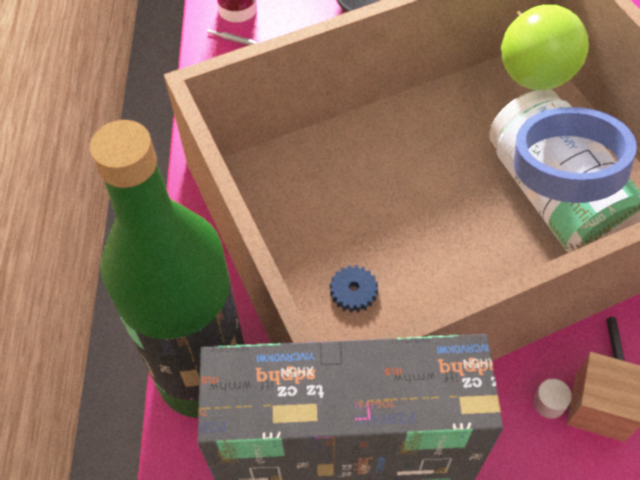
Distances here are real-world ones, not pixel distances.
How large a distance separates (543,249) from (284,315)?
0.908 ft

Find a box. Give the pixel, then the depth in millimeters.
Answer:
(349,409), 439 millimeters

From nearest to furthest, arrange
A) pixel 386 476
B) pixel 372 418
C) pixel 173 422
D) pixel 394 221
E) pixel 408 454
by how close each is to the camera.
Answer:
pixel 372 418 < pixel 408 454 < pixel 386 476 < pixel 173 422 < pixel 394 221

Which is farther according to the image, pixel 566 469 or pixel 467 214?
pixel 467 214

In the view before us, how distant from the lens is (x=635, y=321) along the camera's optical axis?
2.225 ft

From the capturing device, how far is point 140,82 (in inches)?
80.07

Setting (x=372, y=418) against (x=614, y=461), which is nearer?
(x=372, y=418)

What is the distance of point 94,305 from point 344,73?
3.671ft

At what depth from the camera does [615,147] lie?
65.2 cm

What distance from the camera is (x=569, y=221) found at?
2.175 ft

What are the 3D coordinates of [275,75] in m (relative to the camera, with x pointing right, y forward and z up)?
(-0.039, 0.711, 0.145)

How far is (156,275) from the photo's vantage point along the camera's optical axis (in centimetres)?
46.5

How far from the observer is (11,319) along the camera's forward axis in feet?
4.112

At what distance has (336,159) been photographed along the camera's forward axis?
76.8 centimetres

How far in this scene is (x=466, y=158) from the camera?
76.6cm

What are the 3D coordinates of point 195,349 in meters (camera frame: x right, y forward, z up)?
(-0.082, 0.533, -0.072)

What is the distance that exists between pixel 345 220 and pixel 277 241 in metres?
0.065

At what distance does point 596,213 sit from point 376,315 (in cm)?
19.7
